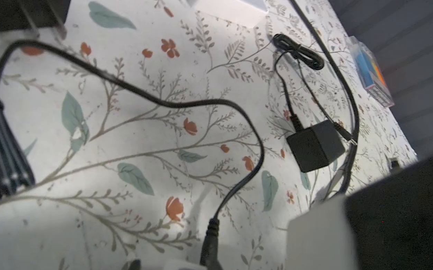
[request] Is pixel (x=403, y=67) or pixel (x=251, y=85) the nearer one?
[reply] pixel (x=251, y=85)
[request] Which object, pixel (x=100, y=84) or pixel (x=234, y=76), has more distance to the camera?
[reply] pixel (x=234, y=76)
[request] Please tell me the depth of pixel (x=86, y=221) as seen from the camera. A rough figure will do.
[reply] around 9 centimeters
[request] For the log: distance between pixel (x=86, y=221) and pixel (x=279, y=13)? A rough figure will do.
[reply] around 38 centimeters
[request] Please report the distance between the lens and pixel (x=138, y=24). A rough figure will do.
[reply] around 16 centimeters
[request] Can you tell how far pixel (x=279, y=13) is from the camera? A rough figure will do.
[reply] around 37 centimeters
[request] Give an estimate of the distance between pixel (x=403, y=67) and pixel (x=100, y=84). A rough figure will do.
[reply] around 71 centimeters
